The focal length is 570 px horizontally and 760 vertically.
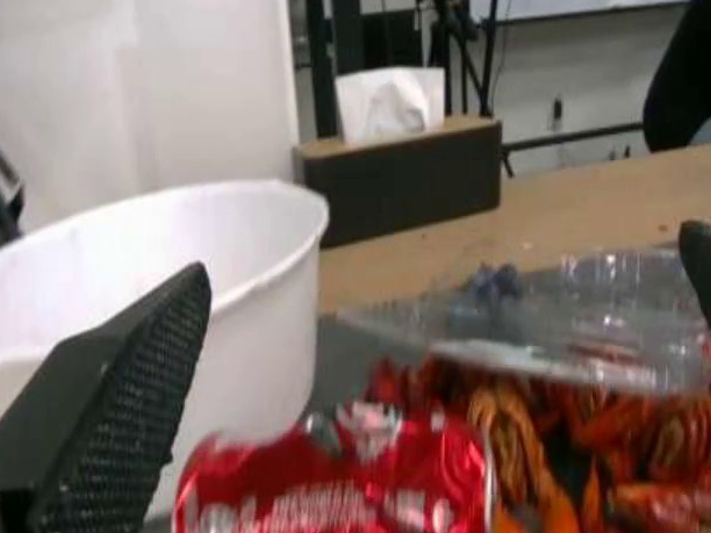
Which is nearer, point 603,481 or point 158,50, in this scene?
point 603,481

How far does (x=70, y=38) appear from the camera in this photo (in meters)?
0.640

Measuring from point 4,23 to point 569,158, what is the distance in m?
2.682

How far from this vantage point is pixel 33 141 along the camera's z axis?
2.162ft

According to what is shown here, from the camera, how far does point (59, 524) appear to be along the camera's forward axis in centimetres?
7.4

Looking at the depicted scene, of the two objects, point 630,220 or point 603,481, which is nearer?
point 603,481

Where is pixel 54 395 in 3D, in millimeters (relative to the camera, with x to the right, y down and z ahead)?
(-43, 14, 84)

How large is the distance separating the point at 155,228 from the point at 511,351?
0.989 feet

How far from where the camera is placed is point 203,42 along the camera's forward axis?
2.107 ft

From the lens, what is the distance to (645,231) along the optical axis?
566 millimetres

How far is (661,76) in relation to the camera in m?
1.814

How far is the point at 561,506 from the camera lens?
0.906ft

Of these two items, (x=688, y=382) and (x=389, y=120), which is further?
(x=389, y=120)

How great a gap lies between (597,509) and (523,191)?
0.478 meters

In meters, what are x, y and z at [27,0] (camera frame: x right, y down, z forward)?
(-0.359, -0.219, 0.624)

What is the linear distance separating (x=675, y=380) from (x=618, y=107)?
2.859m

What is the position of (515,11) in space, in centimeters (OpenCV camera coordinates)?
(72.3, -86.5, 244.4)

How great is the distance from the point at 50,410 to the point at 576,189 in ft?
2.265

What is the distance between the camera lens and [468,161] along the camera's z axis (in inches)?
25.08

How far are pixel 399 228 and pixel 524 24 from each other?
2.189 metres

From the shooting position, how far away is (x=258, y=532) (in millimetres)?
255
